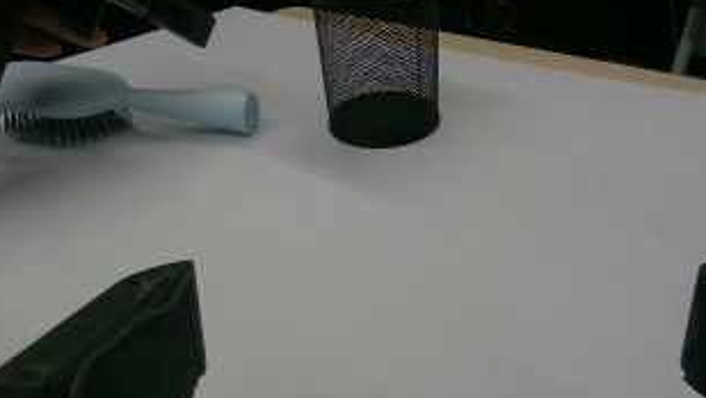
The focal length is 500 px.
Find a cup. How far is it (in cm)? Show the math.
Location: (375, 58)
Edges: (321, 60), (437, 60)
Apparent size = 437 - 321 = 116 px
Actual size: about 7.6 cm
Depth = focal length * actual size / apparent size = 500 * 7.6 / 116 = 32.8 cm
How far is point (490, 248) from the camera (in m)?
0.256
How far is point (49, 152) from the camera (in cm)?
36.6
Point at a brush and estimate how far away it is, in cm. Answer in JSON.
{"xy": [85, 92], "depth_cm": 35.3}
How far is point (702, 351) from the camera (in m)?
0.085
